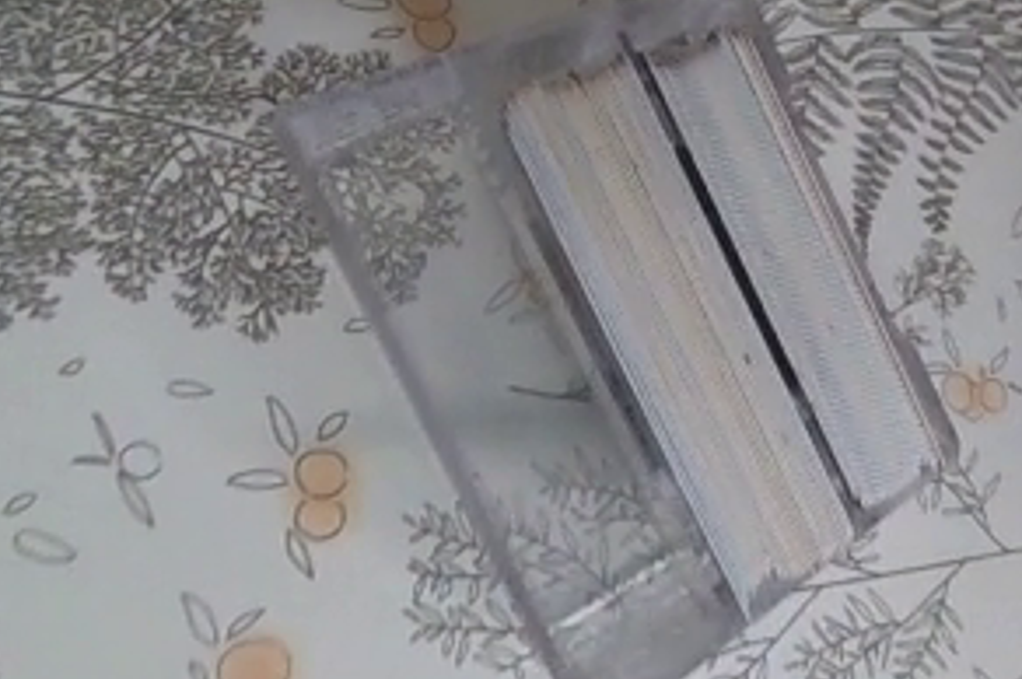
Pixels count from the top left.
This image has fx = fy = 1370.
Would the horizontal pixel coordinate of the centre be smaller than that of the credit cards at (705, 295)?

yes

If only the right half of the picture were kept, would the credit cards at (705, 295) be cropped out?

no

